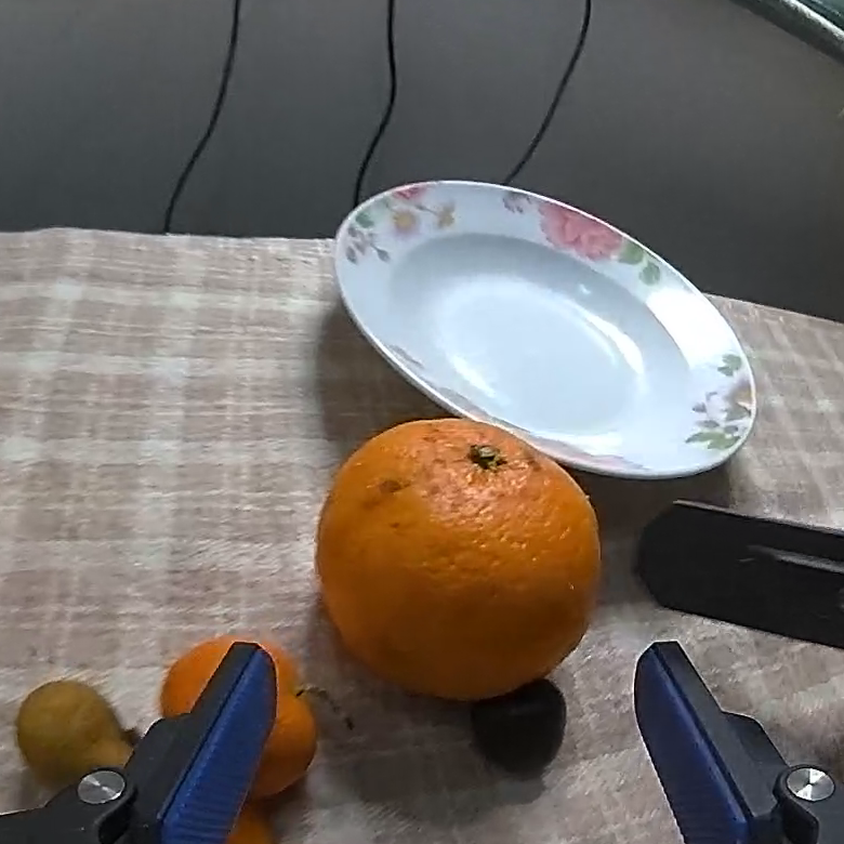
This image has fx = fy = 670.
Query: I'm curious how wide the big orange at x=460, y=559 is. Report lengths in cm. Tell me briefly.
Result: 6.6 centimeters or so.
Query: Ranking the small dark fruit at x=519, y=725 and the plate at x=725, y=422 by distance from the camera, which comes out farther? Tell me briefly.
Result: The plate, I'd say.
Query: How far away does the big orange at x=460, y=559 sit from the point where this was shot in cm? Answer in a sentence.
Result: Its depth is about 13.9 centimeters.
